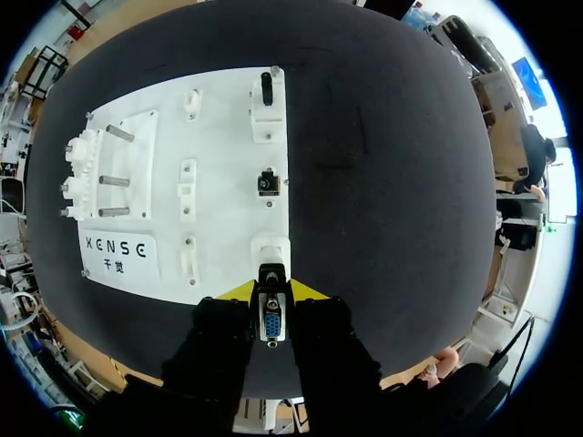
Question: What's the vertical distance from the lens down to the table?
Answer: It's 7.2 inches up.

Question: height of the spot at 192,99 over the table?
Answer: Its height is 0.9 inches.

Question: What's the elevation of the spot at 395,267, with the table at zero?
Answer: It's 0.0 inches up.

